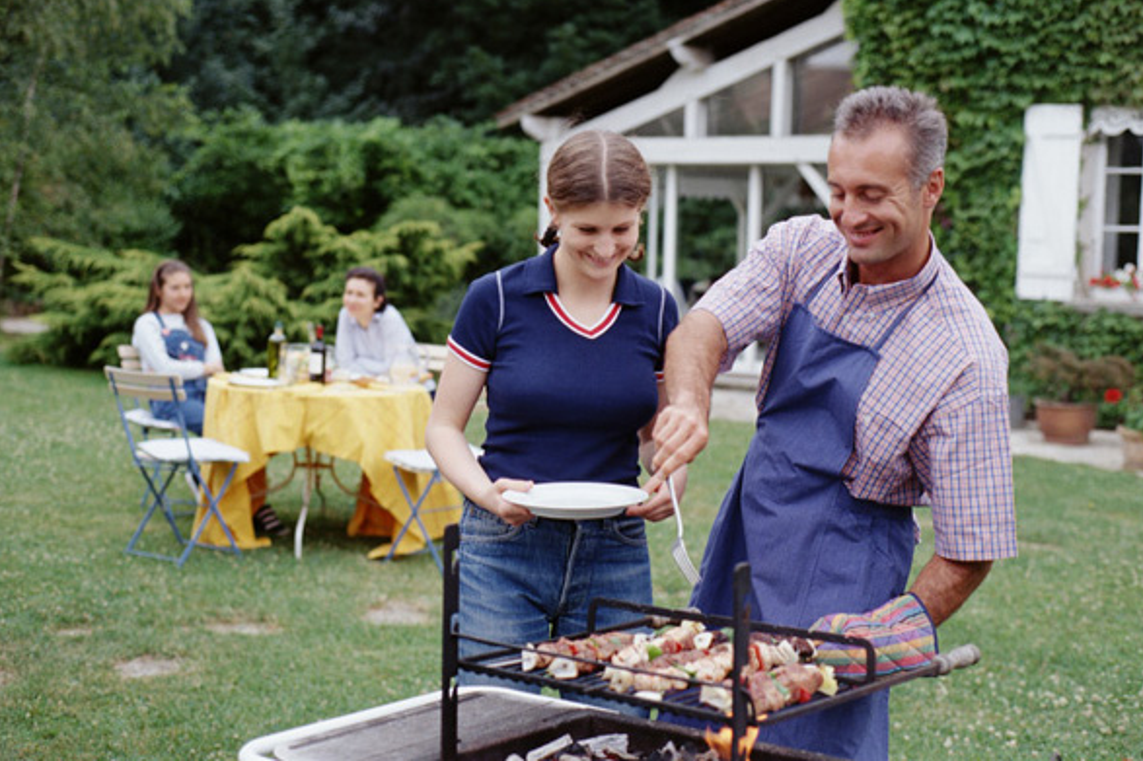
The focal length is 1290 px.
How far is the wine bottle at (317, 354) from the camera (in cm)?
716.8
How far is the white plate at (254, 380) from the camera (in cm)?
712.1
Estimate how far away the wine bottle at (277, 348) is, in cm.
728.5
